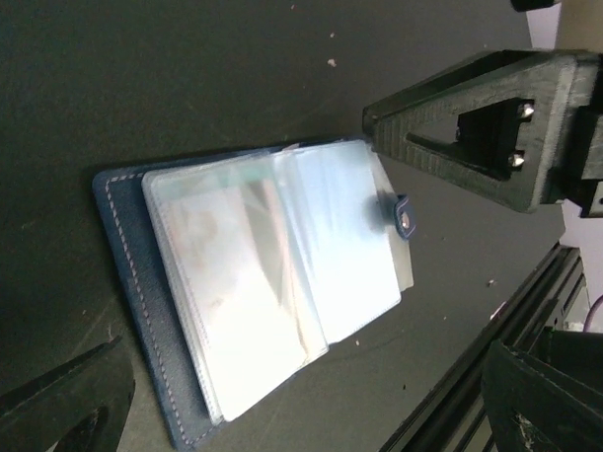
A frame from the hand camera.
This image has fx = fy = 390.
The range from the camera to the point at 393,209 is 20.9cm.
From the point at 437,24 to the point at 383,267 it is 24.5cm.
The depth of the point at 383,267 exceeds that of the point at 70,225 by 9.6cm.
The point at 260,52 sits 18.8cm from the camera.
